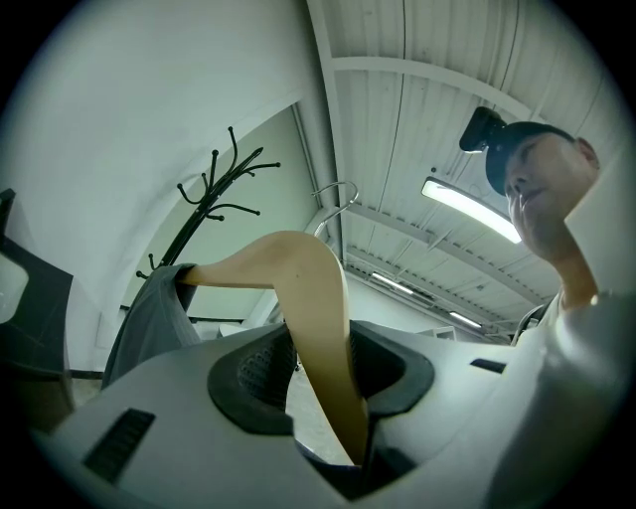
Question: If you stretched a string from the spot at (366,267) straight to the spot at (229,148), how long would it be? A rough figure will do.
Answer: Close to 381 cm.

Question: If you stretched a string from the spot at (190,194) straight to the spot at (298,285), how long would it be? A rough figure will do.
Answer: Close to 101 cm.

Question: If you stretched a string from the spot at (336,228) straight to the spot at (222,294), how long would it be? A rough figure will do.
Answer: Close to 215 cm.

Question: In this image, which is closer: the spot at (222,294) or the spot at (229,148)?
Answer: the spot at (229,148)

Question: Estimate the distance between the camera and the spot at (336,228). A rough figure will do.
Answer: Roughly 278 cm from the viewpoint.

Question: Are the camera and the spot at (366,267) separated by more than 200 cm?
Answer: Yep

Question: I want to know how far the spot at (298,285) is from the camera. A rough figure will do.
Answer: About 9 cm.

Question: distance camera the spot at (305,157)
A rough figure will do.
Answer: Roughly 146 cm.

